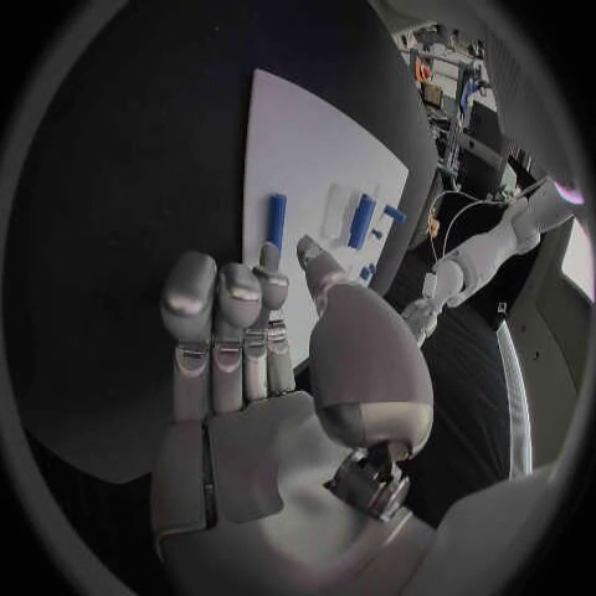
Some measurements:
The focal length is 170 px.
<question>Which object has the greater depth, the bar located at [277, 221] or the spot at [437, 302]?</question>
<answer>spot at [437, 302]</answer>
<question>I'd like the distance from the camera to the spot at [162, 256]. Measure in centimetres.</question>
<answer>10.7</answer>
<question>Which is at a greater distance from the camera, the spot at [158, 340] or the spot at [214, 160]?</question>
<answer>spot at [158, 340]</answer>
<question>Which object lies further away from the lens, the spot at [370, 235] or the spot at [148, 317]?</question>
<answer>spot at [370, 235]</answer>
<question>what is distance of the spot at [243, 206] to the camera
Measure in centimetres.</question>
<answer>12.9</answer>
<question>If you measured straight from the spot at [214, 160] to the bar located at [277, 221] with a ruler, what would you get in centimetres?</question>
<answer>6.6</answer>
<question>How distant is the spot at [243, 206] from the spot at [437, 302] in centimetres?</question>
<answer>49.6</answer>
